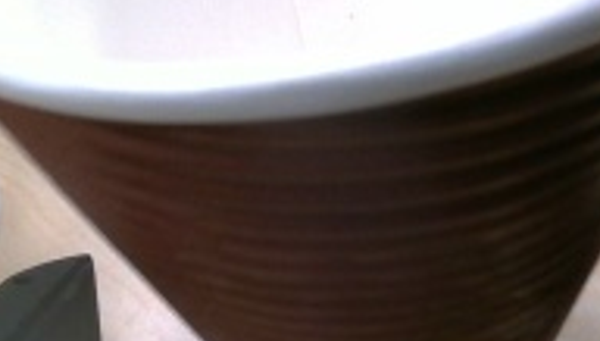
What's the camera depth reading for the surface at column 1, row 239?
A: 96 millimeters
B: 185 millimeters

B

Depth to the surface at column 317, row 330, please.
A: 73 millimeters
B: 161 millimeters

A

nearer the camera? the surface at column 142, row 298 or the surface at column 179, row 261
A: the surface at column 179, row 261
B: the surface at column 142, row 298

A

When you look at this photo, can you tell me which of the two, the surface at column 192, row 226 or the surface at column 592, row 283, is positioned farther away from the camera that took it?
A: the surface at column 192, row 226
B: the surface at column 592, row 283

B

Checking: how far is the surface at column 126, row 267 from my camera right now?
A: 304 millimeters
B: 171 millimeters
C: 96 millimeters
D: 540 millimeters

B

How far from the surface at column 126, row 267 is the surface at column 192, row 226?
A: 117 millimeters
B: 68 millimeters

A

